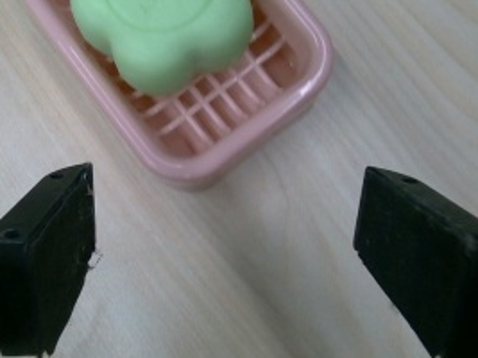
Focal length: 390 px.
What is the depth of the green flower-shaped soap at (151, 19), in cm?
13.8
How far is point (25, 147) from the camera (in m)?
0.181
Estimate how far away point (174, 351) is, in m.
0.165
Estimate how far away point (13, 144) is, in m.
0.181
